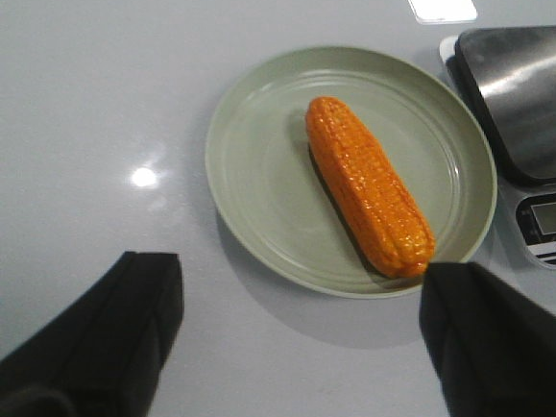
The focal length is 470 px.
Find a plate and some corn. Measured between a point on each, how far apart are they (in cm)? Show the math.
Plate: at (260, 176), depth ≈ 32.0 cm
Corn: at (367, 186), depth ≈ 28.4 cm
Gap across the image ≈ 6.8 cm
Depth gap = 32.0 - 28.4 = 3.6 cm
Straight-line distance = √(gap across the image² + depth gap²) = √(6.8² + 3.6²) = 7.7 cm
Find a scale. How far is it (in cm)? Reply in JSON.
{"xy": [547, 105], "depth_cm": 35.1}
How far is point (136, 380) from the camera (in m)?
0.079
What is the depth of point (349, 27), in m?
0.417
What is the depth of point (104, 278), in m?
0.098
